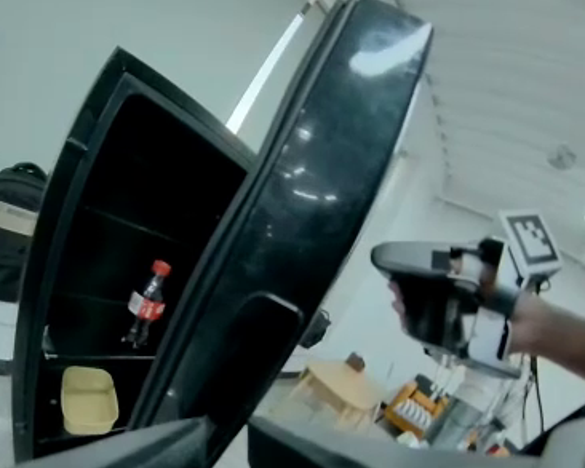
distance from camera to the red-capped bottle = 320mm
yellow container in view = Yes
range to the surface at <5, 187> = 427mm
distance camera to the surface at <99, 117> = 185mm
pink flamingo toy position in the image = Not in frame
